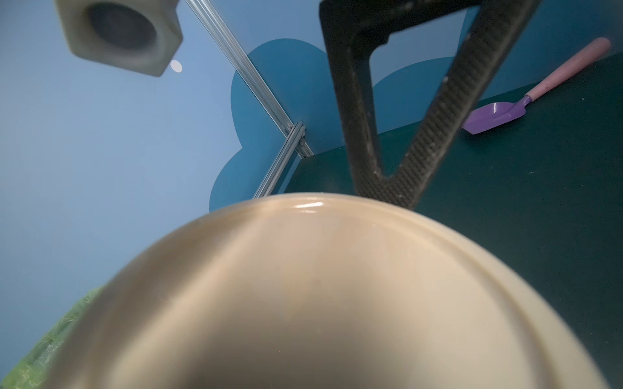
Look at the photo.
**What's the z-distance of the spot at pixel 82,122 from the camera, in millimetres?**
357 millimetres

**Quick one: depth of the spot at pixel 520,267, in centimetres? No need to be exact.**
26 centimetres

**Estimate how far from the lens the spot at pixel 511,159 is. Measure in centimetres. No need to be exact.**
35 centimetres

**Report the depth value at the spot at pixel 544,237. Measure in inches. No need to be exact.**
10 inches

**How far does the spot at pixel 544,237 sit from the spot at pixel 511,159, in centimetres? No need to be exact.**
14 centimetres

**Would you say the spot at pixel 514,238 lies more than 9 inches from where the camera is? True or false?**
True

